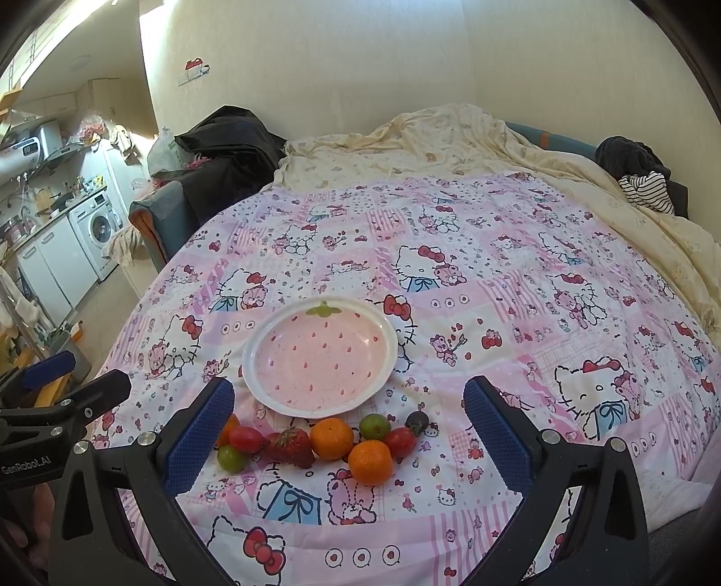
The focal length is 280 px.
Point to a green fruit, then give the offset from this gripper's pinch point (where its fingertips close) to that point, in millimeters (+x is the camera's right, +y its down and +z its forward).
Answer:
(375, 426), offset (24, 87, 123)

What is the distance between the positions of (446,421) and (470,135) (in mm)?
1425

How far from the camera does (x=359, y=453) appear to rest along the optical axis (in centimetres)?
20.8

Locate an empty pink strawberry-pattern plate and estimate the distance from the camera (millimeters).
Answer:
(320, 360), 357 millimeters

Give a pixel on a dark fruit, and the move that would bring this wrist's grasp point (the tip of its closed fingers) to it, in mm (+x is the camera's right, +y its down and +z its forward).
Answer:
[417,421], offset (68, 87, 127)

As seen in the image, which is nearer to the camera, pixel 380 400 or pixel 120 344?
pixel 380 400

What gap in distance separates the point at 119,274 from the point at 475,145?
2914 millimetres

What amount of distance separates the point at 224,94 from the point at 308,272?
1.509 meters

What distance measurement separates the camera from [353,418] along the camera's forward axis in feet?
0.931

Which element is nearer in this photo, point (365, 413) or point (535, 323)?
point (365, 413)

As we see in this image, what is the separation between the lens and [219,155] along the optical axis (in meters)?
1.029

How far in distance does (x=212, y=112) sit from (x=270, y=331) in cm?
160.4

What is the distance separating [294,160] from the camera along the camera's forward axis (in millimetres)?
1241

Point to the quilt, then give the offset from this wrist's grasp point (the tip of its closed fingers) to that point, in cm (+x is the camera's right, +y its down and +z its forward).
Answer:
(495,279), offset (22.7, -6.8, 26.3)

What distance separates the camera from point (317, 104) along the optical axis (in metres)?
1.324

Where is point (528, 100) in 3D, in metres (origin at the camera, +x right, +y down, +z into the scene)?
(0.893, -0.990, 0.892)

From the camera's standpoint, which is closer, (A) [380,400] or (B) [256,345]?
(A) [380,400]

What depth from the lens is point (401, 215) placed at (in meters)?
0.614

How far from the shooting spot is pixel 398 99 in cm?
131.0

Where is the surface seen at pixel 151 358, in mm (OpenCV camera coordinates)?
(-318, 94, 356)

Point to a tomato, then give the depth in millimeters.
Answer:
(400, 441), 231 millimeters

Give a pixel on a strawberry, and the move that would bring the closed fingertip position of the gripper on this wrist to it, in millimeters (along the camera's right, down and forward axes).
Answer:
(291, 446), offset (-53, 95, 92)

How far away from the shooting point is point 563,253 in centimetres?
42.7
